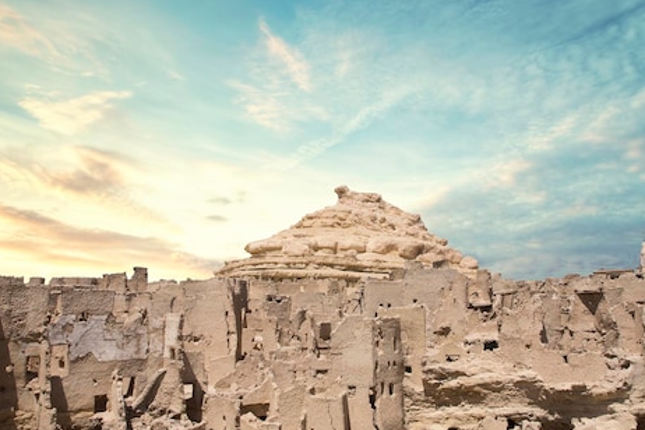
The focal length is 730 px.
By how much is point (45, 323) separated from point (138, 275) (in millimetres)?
9127

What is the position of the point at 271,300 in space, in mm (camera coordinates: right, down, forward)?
(-2296, 3900, 33471)

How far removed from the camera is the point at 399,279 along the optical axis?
31919mm

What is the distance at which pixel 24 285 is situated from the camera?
23.7m

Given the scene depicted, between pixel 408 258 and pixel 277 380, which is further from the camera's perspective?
pixel 408 258

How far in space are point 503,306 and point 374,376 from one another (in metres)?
6.56

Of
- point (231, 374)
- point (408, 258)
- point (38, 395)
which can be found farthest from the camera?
point (408, 258)

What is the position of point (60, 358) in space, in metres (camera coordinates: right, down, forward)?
(-7.91, 4.34, 22.71)

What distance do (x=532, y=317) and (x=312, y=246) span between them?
2311cm

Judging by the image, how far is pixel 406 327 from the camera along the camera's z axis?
26.4 meters

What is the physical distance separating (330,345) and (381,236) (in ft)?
76.0

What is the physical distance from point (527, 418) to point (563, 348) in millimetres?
3299

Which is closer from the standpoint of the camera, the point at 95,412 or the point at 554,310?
the point at 95,412

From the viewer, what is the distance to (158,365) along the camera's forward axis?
78.4 feet

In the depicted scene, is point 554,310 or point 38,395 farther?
point 554,310

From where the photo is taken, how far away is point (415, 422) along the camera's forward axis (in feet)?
81.5

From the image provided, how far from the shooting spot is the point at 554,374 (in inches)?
918

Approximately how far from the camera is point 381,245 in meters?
47.0

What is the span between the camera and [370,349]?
966 inches

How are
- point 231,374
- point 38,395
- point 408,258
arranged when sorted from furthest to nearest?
1. point 408,258
2. point 231,374
3. point 38,395

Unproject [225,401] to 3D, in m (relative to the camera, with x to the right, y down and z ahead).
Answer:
(-2.97, 5.74, 22.77)

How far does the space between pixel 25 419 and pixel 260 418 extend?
275 inches

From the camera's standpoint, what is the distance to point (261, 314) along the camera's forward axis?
31168mm
